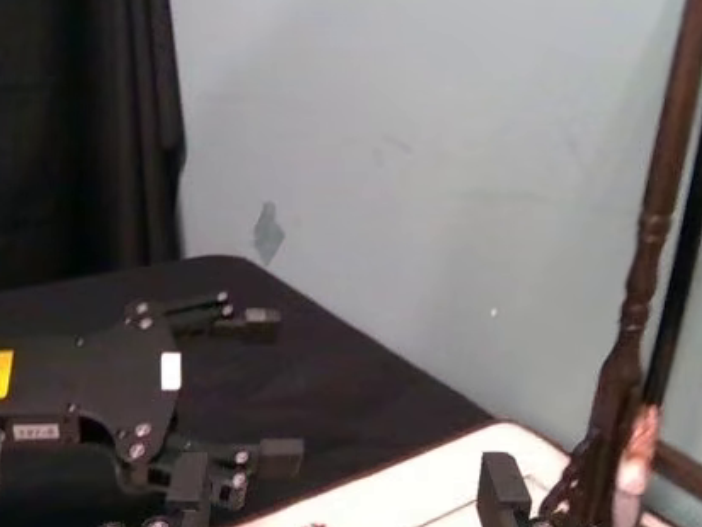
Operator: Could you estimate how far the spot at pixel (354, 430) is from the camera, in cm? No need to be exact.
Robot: 47
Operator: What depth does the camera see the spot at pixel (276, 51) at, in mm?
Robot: 704
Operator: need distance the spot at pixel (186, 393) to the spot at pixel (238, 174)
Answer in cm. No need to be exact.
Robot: 37
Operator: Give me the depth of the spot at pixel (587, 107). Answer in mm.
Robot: 425
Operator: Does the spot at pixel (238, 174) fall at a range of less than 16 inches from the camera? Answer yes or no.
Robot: No
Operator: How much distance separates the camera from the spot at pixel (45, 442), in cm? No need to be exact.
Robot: 27
